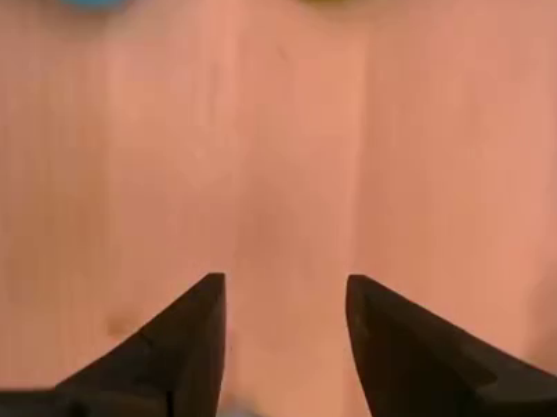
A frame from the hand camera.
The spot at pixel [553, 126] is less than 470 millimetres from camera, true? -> yep
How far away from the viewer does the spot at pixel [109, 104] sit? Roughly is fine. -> Roughly 145 millimetres from the viewpoint.
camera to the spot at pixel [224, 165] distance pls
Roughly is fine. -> That's 159 millimetres.
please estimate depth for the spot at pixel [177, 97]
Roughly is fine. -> I'd say 151 millimetres.
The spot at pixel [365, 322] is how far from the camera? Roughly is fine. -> I'd estimate 94 millimetres.
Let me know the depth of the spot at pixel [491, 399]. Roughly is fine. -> I'd estimate 56 millimetres.
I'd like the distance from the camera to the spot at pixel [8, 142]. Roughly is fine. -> It's 138 millimetres away.
